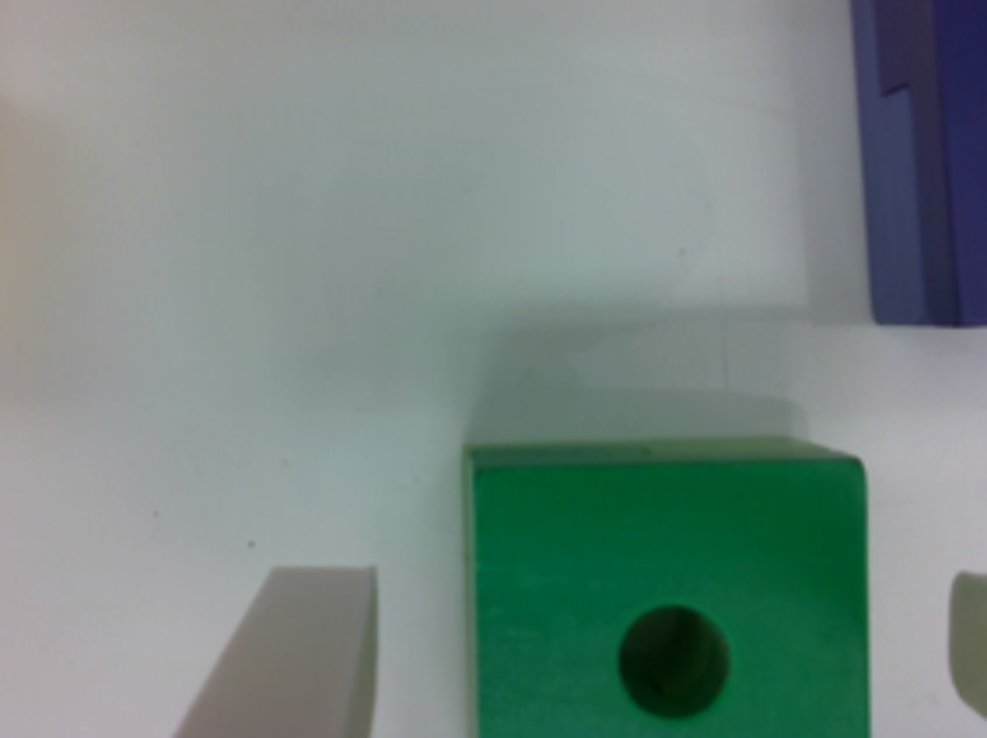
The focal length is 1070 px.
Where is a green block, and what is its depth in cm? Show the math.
Location: (670, 592)
Endpoints: (472, 597), (867, 591)
Apparent size = sqrt((867 - 472)^2 + (597 - 591)^2) = 395 px
True size: about 5.8 cm
Depth = focal length * true size / apparent size = 1070 * 5.8 / 395 = 15.7 cm
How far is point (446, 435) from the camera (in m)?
0.19
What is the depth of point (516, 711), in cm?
15.7
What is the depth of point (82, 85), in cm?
18.4
